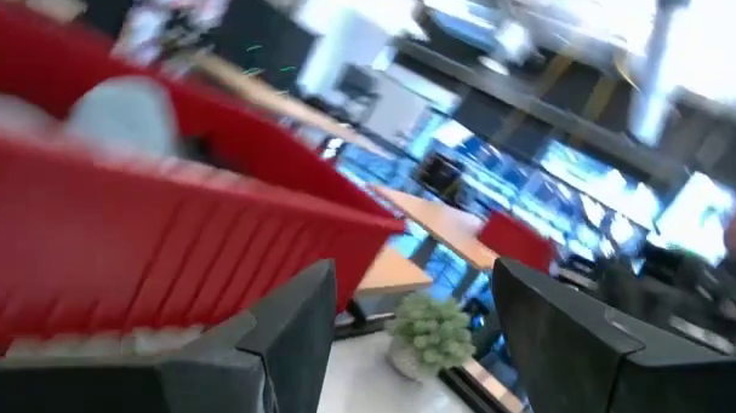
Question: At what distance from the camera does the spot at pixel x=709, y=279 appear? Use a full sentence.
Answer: The distance between the lens and the spot at pixel x=709, y=279 is 41.9 cm.

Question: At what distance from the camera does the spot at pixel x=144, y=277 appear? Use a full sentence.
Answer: The distance between the lens and the spot at pixel x=144, y=277 is 36.5 cm.

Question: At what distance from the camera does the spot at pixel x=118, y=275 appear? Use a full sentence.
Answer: The distance between the lens and the spot at pixel x=118, y=275 is 34.5 cm.

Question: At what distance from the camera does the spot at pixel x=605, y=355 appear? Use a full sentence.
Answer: The distance between the lens and the spot at pixel x=605, y=355 is 6.0 cm.

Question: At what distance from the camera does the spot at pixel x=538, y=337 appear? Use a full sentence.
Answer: The distance between the lens and the spot at pixel x=538, y=337 is 8.0 cm.

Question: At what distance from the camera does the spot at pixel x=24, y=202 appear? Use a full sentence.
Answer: The distance between the lens and the spot at pixel x=24, y=202 is 26.3 cm.

